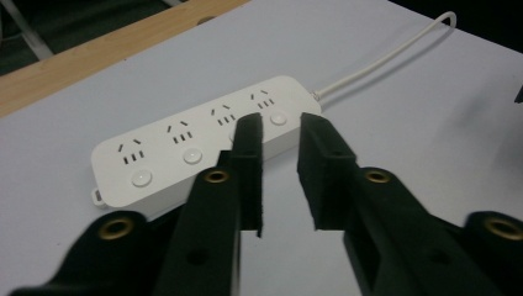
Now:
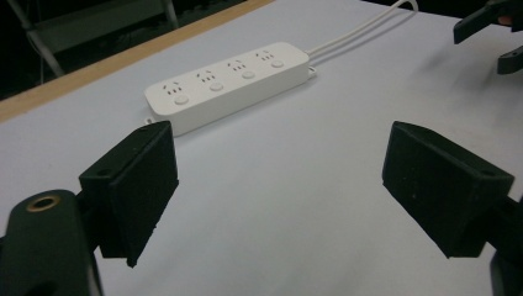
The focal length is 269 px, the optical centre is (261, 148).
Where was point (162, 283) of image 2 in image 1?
out of view
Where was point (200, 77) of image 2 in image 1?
[172, 132]
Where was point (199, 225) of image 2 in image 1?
out of view
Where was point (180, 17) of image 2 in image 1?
out of view
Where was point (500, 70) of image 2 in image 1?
out of view
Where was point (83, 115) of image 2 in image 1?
[9, 167]
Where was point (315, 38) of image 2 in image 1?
[327, 59]
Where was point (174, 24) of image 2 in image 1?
out of view
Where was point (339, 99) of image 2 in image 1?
hidden
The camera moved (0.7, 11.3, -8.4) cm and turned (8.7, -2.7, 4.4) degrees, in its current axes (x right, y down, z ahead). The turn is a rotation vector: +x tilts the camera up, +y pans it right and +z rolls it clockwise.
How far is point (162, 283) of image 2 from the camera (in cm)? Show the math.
In image 1: out of view, so can't triangulate
Depth by eye ≈ 19.0 cm
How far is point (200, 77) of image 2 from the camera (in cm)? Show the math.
In image 1: (172, 132)
Lens distortion: small
Without the rotation = (172, 132) rotated by (-8.7, 2.7, -4.4) degrees = (186, 179)
Parallax in y = 179 - 77 = 102 px
Pixels from centre = 179 - 148 = 31 px
Depth = (focal length * move down - pixels from centre * move ahead) / parallax = (269 * 11.3 - 31 * (-8.4)) / 102 = (3039.7 - (-260.4)) / 102 = 3300.1 / 102 = 32.4 cm
